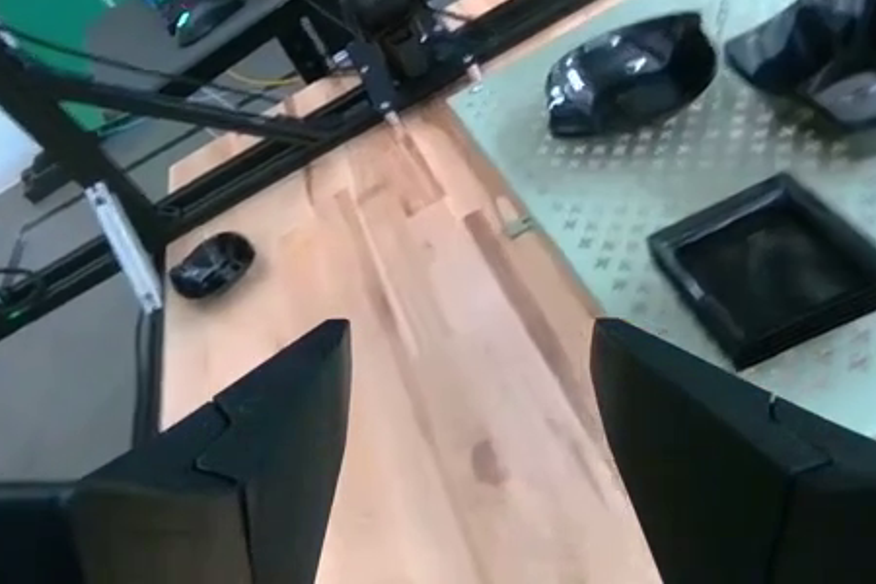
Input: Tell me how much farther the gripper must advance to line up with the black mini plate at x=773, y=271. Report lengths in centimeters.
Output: The black mini plate at x=773, y=271: 11.8 cm.
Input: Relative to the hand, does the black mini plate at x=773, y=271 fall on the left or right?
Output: From what I can see, right.
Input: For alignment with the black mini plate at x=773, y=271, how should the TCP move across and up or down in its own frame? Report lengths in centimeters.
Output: It's 12.0 cm right and 3.9 cm down.
